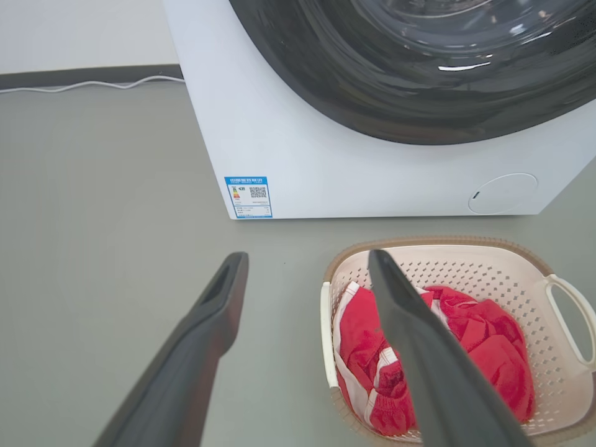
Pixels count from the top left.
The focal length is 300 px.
**What depth would a depth sensor at the camera report for the basket located at (x=475, y=272)? Report lengths in inches.**
About 14.7 inches

**Camera-to-surface at (x=207, y=121) range? Report lengths in inches.**
About 14.0 inches

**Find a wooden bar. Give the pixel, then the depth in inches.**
I can't find the wooden bar in this picture.

**Which is the far one, the surface at (x=198, y=20) or the surface at (x=31, y=187)?**
The surface at (x=31, y=187)

